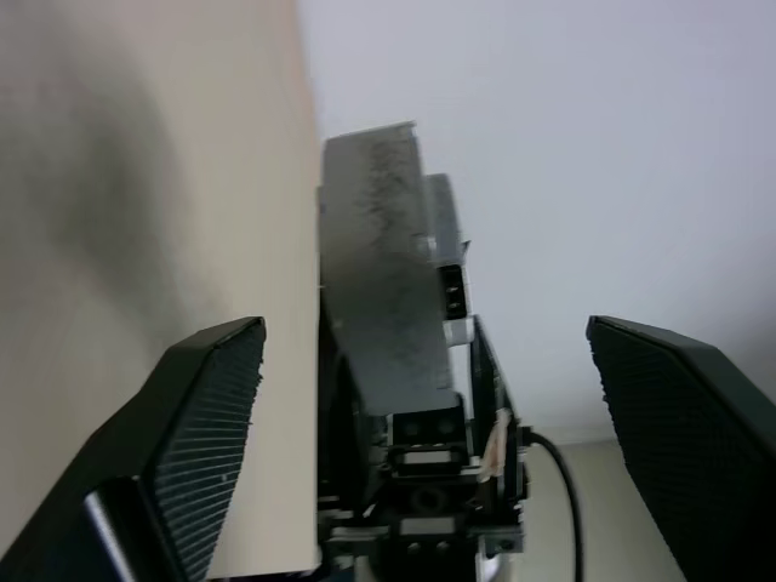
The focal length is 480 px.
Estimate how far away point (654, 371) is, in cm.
7.8
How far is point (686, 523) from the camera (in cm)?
7.1
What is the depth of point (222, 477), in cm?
7.9
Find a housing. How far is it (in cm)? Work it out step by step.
Position in the image: (375, 279)
Endpoints: (321, 280), (437, 263)
Apparent size = sqrt((437 - 321)^2 + (280 - 263)^2) = 117 px
Actual size: about 2.5 cm
Depth = focal length * actual size / apparent size = 480 * 2.5 / 117 = 10.3 cm
